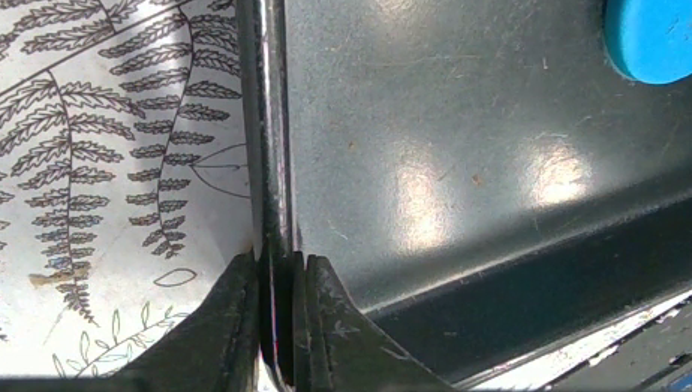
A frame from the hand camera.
Q: quick q: the surface at (379, 50) farther from cam than the surface at (315, 391)?
A: yes
Q: How far off is the surface at (614, 5) from whoever took this picture, in mm?
A: 160 mm
Q: Tell which is farther away: the surface at (47, 264) or the surface at (484, 273).
A: the surface at (484, 273)
